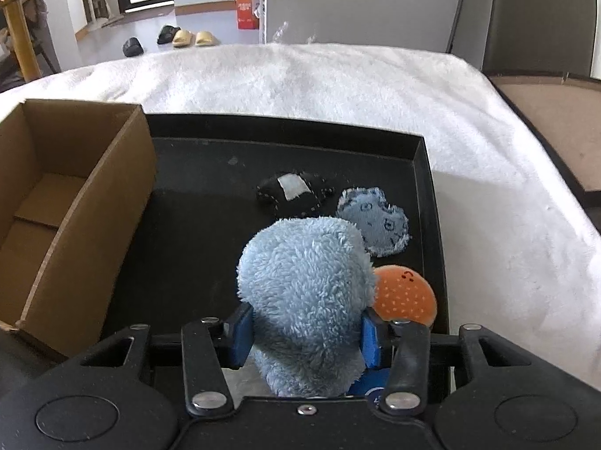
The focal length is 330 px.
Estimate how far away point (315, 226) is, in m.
0.129
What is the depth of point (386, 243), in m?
0.233
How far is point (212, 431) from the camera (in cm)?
4.8
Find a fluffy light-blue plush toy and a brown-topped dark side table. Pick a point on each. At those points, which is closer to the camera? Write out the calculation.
Fluffy light-blue plush toy: at (307, 284), depth ≈ 11.6 cm
Brown-topped dark side table: at (576, 130), depth ≈ 40.3 cm
Depths: 11.6 < 40.3
Closer to the camera: fluffy light-blue plush toy
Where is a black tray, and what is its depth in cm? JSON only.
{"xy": [192, 218], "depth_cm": 25.8}
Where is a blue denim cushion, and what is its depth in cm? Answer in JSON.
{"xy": [379, 223], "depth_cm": 23.7}
